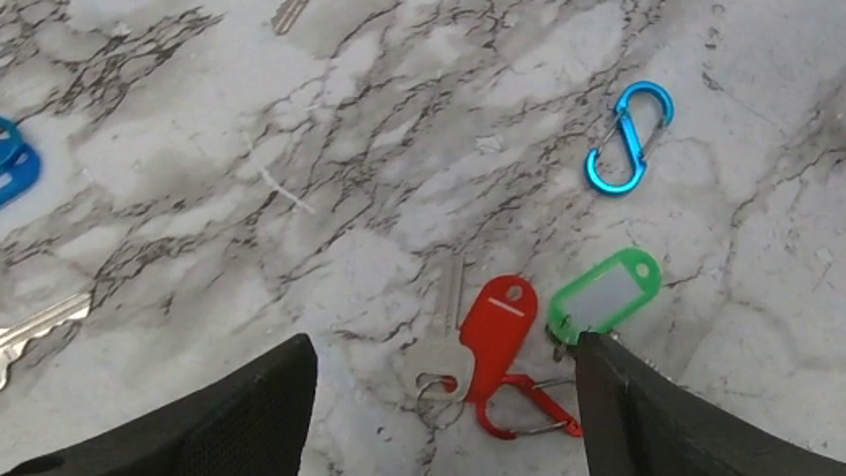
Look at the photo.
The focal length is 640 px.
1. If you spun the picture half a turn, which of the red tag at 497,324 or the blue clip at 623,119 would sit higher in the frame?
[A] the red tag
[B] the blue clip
A
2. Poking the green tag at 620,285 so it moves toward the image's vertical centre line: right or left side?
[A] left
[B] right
B
